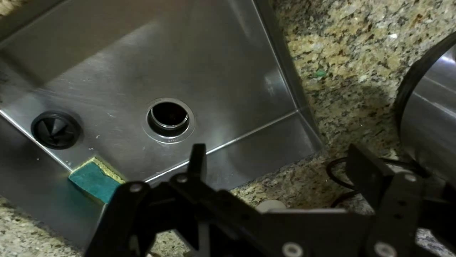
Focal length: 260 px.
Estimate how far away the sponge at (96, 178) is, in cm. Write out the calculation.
Real size ≈ 8.0 cm
Edge pixels: (86, 192), (106, 166)
Apparent size = √((106 - 86)² + (192 - 166)²) = 33 px
Distance = focal length × real size / apparent size = 260 × 8.0 / 33 = 63.0 cm
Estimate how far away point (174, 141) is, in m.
0.61
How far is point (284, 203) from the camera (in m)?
0.50
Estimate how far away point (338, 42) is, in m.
0.37
